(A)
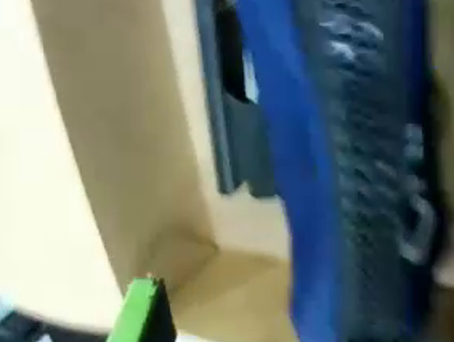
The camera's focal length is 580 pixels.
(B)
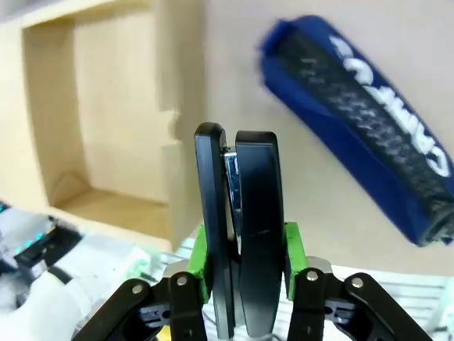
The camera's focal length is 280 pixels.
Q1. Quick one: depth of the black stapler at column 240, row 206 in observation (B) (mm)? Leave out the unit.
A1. 124

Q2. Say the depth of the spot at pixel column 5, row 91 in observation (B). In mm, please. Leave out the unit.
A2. 265

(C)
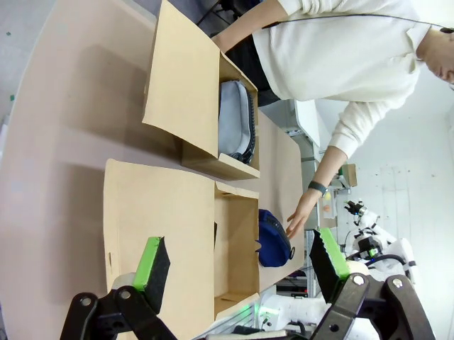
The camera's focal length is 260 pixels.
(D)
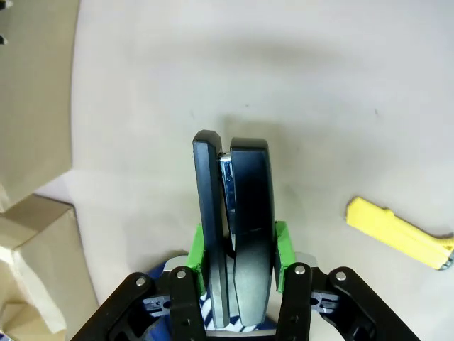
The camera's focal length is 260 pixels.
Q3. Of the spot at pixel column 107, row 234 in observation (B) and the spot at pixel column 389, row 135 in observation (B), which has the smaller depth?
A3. spot at pixel column 389, row 135 in observation (B)

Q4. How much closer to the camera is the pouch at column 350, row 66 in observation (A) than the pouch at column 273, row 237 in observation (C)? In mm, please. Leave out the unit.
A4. 574

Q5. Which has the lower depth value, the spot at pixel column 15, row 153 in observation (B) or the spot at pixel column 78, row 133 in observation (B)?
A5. spot at pixel column 15, row 153 in observation (B)

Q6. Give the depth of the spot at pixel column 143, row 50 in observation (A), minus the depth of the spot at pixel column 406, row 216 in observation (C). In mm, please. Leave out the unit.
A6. -2420

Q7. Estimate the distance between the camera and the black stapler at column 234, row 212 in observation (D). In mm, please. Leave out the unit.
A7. 124

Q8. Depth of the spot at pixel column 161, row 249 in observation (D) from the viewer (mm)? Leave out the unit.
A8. 216

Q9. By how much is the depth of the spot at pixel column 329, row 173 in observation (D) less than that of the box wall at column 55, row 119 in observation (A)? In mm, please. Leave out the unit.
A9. 92

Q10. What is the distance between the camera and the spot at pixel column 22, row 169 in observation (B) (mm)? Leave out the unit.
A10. 297

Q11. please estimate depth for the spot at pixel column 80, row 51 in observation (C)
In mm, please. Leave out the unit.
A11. 311

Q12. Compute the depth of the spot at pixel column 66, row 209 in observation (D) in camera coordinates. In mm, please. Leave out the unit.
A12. 207

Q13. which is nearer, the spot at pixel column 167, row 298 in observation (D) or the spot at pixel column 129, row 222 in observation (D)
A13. spot at pixel column 167, row 298 in observation (D)

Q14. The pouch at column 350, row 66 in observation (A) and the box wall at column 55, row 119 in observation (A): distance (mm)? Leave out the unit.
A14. 159

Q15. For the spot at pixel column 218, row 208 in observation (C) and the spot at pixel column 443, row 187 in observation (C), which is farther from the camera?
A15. spot at pixel column 443, row 187 in observation (C)

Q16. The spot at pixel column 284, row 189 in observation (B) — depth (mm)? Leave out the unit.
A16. 290

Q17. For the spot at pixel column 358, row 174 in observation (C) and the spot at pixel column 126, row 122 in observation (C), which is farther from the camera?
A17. spot at pixel column 358, row 174 in observation (C)

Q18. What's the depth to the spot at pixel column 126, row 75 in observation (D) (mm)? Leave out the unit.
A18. 166

